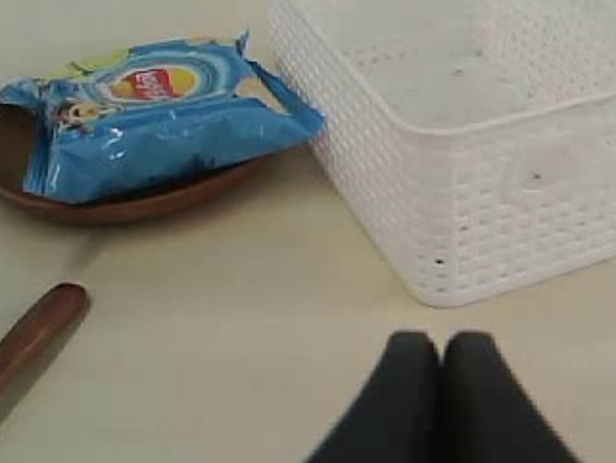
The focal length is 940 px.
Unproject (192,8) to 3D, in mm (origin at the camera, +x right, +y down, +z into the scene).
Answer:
(-77, -150, 641)

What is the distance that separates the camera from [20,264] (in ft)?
1.421

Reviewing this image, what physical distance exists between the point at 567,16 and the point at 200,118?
19.9cm

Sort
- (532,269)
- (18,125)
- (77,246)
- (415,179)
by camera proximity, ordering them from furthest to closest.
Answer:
(18,125) > (77,246) > (532,269) > (415,179)

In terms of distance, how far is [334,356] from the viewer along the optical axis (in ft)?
1.223

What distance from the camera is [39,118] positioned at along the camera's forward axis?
0.458m

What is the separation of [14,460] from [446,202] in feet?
0.571

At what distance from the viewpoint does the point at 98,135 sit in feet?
1.380

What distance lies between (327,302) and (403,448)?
12.25 inches

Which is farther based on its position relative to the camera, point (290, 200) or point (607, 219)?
point (290, 200)

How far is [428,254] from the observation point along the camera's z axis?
0.369m

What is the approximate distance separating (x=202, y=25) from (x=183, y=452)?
34.7 centimetres

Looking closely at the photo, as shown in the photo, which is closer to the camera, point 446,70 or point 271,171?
point 271,171

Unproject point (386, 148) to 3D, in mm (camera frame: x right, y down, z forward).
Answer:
(30, -32, 362)

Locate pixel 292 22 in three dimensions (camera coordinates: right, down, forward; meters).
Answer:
(-0.007, -0.099, 0.445)

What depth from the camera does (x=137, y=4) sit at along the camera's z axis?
64.9 centimetres

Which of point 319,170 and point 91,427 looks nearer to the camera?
point 91,427

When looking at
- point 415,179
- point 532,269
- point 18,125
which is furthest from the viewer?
point 18,125

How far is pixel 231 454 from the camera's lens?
1.117 feet

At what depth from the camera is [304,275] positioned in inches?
16.24

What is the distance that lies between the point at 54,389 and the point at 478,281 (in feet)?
0.546

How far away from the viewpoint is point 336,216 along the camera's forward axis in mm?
445
